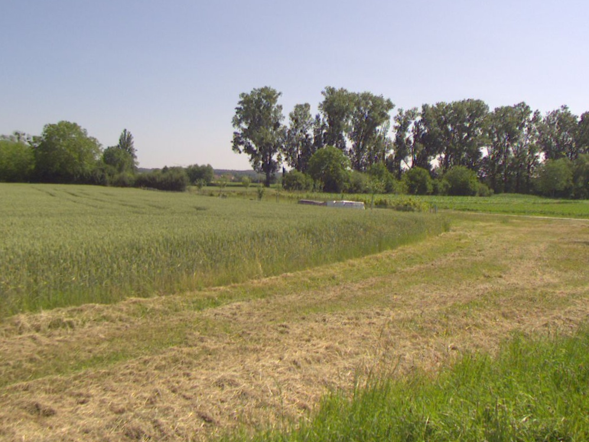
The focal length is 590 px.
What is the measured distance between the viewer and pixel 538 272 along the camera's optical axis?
15754 mm

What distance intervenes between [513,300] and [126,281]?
699cm

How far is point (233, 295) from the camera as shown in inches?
422

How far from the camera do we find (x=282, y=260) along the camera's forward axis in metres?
13.8

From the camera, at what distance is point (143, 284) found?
1052 centimetres

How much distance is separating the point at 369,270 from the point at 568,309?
5.10 metres

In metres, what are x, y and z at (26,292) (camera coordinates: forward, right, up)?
(8.90, -4.14, -1.07)

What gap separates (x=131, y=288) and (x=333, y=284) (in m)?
4.44

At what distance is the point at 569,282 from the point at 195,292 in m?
8.74

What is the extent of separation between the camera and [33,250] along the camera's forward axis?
33.1 feet

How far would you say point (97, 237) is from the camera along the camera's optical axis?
12864mm

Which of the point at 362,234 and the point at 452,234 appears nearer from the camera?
the point at 362,234

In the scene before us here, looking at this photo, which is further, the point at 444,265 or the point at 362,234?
the point at 362,234

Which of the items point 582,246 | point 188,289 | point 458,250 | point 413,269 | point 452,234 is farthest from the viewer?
point 452,234

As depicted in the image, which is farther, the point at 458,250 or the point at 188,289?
the point at 458,250

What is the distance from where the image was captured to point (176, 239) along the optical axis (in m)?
12.6

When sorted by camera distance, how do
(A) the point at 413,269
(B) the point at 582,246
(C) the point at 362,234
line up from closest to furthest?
1. (A) the point at 413,269
2. (C) the point at 362,234
3. (B) the point at 582,246

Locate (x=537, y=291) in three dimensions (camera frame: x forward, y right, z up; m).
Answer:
(12.32, 4.93, -1.38)

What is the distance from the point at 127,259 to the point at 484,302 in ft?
21.4

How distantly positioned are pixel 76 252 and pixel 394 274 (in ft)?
24.4

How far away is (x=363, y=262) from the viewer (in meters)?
15.8

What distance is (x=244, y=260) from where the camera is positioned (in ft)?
42.1

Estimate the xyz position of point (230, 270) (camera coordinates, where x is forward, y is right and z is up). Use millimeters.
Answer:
(12075, -1330, -982)
